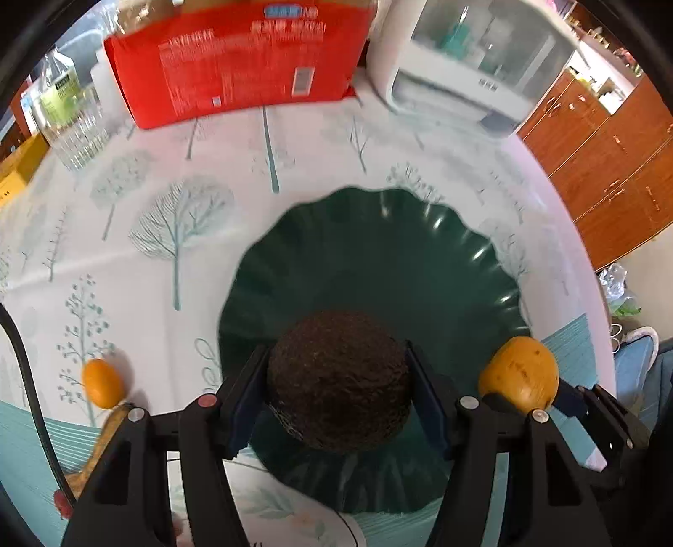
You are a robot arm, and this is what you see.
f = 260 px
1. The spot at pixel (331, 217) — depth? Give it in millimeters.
185 millimeters
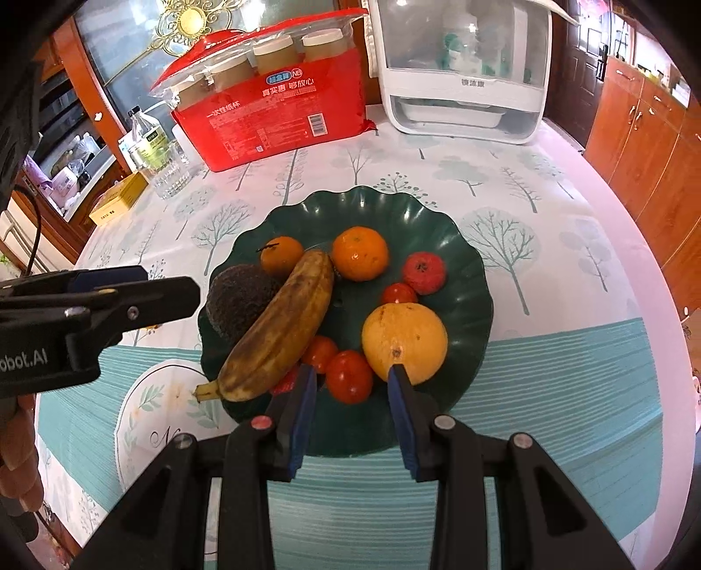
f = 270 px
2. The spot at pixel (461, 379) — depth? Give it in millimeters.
156 millimeters
